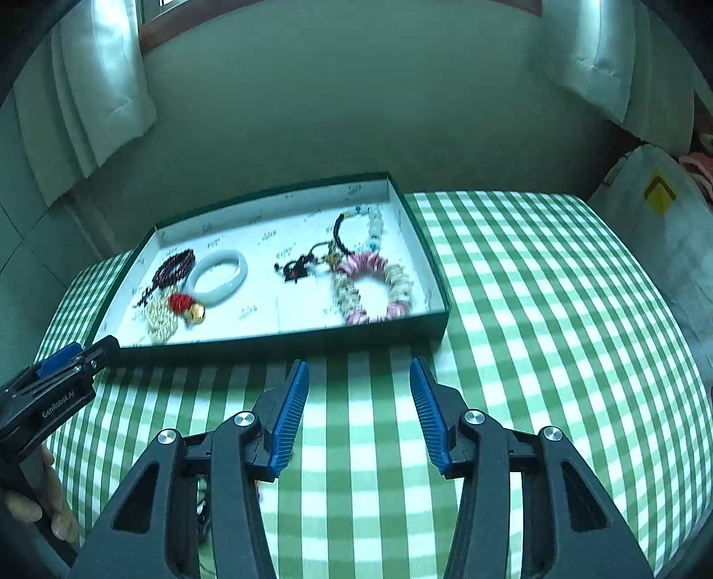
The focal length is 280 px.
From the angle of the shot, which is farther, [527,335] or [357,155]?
[357,155]

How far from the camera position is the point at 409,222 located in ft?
0.784

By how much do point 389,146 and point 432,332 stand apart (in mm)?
450

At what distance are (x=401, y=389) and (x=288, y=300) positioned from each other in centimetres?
10.9

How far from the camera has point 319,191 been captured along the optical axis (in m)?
0.300

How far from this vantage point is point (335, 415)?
154mm

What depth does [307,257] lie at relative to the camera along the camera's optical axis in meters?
0.234

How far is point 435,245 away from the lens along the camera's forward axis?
0.252 meters

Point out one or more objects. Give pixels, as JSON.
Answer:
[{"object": "pale bead bracelet", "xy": [375, 225]}, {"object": "pink shell bracelet", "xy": [373, 288]}]

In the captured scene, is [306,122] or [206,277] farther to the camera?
[306,122]

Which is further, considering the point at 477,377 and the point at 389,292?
the point at 389,292

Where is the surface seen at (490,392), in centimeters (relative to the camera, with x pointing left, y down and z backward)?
(-8.2, 6.0, -15.2)

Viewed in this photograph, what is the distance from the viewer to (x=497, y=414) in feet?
0.464

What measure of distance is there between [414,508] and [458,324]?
129mm

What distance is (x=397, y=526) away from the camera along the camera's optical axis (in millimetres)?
105

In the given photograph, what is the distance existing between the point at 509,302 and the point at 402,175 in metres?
0.428

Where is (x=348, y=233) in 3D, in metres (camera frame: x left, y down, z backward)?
(0.014, -0.065, -0.272)

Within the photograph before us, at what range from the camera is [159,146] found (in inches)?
15.73
